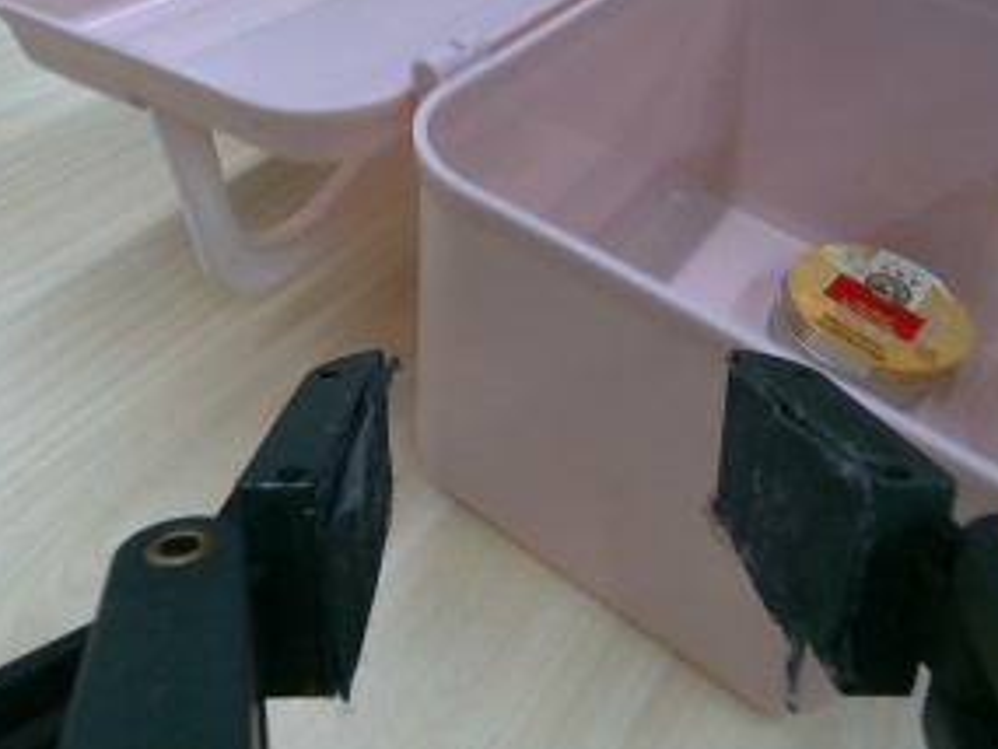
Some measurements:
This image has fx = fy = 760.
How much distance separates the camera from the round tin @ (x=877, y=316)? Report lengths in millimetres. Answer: Maybe 288 mm.
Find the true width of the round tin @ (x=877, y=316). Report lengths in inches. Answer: Something like 2.8 in.
